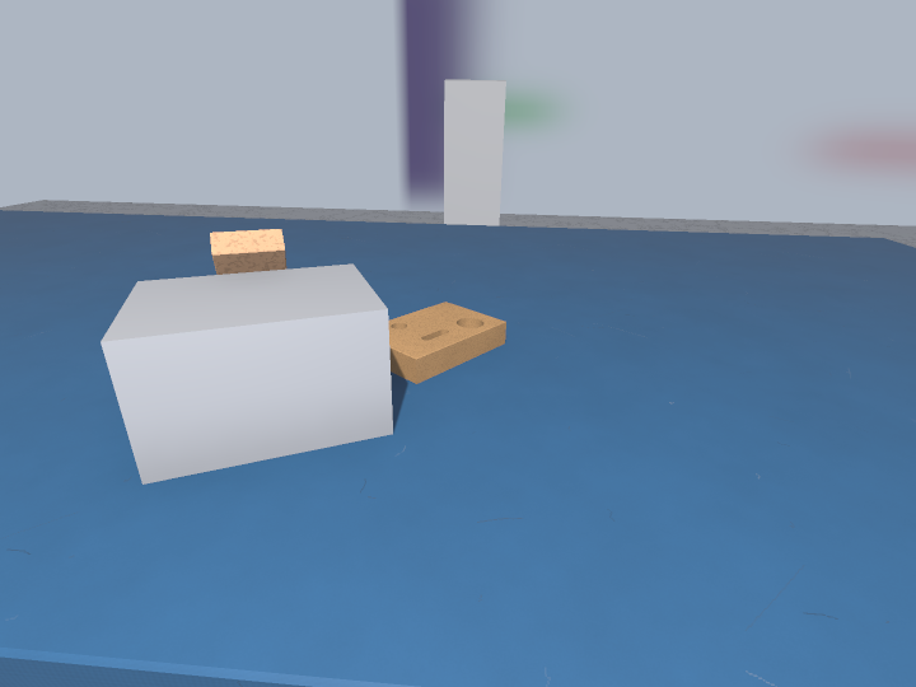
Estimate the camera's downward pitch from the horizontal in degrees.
24°
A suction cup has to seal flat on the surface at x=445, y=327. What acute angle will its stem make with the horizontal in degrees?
85°
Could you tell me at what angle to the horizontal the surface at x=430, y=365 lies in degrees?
90°
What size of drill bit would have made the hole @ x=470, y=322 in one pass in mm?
22 millimetres
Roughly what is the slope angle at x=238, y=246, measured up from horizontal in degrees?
36°
